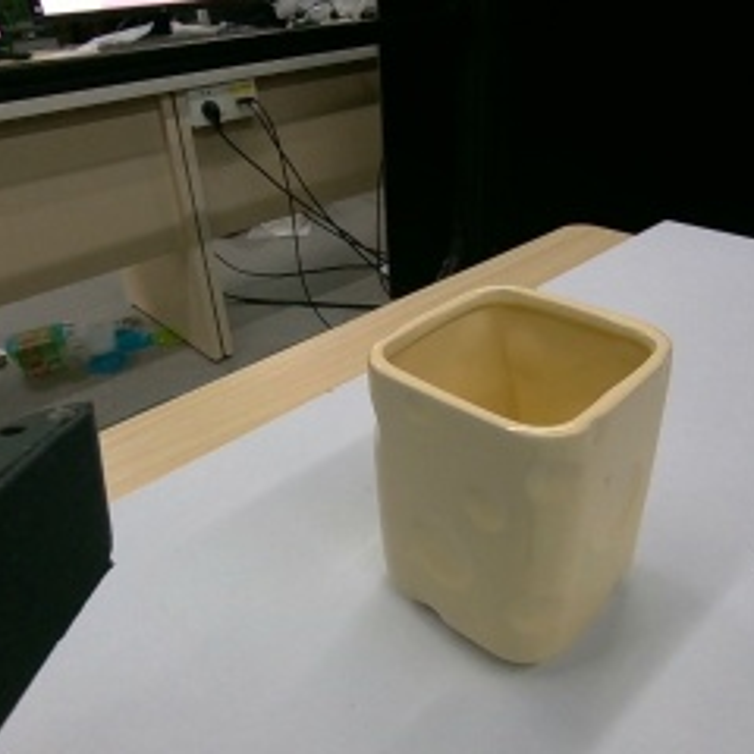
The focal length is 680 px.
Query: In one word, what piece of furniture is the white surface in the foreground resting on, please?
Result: Table
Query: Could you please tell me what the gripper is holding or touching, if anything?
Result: The gripper does not appear to be holding anything.
Query: Would you mind estimating how wide the cup near column 516, row 463 is? I need it in meters. Number only.
Result: 0.094
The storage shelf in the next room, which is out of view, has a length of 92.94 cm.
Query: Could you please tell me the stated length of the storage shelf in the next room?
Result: 92.94 cm
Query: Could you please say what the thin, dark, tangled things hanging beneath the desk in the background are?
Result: Black cables
